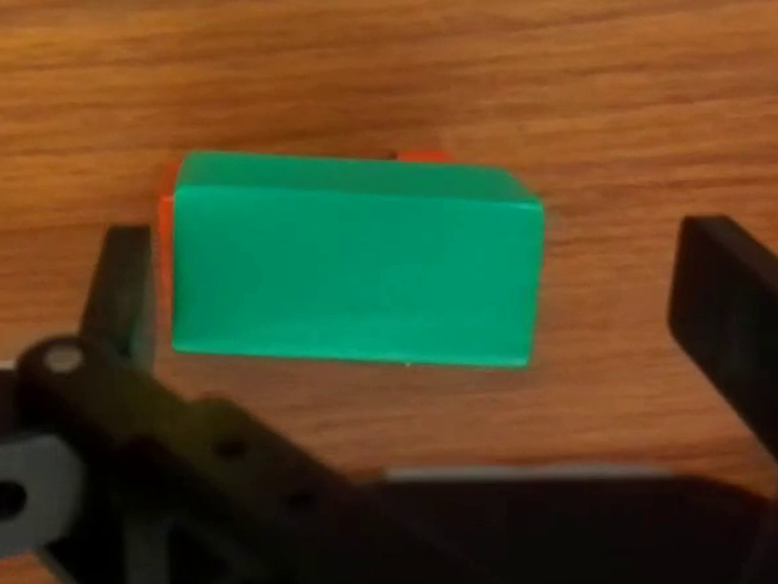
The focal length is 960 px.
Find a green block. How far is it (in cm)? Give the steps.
Pixel: (350, 257)
Edge pixels: (173, 250), (538, 269)
Apparent size = sqrt((538 - 173)^2 + (269 - 250)^2) = 365 px
True size ≈ 6.0 cm
Distance from the camera = focal length * true size / apparent size = 960 * 6.0 / 365 = 15.8 cm
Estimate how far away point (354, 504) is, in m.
0.082
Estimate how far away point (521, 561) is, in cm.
8.4
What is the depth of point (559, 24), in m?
0.208
